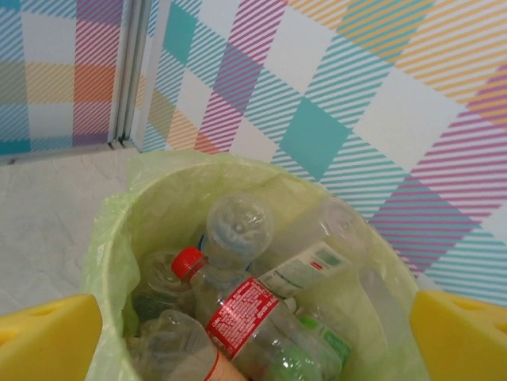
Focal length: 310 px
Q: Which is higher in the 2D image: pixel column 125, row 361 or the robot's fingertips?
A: the robot's fingertips
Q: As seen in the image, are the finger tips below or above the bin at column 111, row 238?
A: below
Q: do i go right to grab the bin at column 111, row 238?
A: nope
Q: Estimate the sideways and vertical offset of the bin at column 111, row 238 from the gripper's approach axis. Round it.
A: left by 9 cm; down by 4 cm
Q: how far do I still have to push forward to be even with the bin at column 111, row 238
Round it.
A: 10 cm
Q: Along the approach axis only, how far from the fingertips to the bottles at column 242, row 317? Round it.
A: 10 cm
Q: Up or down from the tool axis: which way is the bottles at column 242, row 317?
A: down
